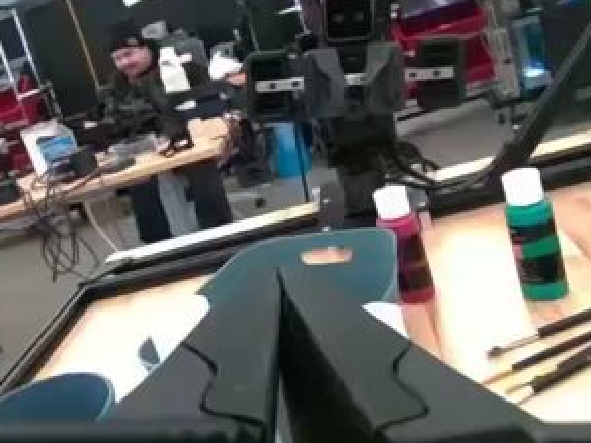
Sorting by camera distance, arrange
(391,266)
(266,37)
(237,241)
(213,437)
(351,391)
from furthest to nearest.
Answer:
(266,37) > (237,241) > (391,266) > (351,391) > (213,437)

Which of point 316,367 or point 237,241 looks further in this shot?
point 237,241

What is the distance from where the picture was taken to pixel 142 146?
2.29 metres

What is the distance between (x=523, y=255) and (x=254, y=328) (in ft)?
1.57

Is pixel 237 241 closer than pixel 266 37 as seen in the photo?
Yes

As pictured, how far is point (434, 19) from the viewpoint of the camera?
4.16 metres

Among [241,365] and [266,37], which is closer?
[241,365]

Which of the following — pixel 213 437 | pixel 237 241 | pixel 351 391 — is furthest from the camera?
pixel 237 241

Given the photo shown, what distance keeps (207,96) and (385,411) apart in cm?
215.8

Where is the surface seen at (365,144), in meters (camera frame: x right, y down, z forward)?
(0.076, -0.087, 0.744)

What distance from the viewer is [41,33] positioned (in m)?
4.53

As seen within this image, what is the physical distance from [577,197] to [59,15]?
14.918 feet

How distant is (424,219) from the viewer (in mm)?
744

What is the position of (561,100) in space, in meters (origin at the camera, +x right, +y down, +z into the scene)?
(0.277, -0.129, 0.717)

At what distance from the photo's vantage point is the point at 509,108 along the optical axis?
436.1 centimetres

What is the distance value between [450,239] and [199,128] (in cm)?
168.7

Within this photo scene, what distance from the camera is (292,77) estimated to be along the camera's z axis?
589 mm

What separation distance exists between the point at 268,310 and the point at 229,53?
4.35 m

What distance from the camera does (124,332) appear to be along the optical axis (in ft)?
2.27

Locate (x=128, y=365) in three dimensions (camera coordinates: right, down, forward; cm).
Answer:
(-15.9, 13.6, 61.5)

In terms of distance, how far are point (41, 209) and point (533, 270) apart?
1932 millimetres

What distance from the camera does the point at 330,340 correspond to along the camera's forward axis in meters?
0.08

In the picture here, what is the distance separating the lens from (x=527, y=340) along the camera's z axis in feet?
1.59
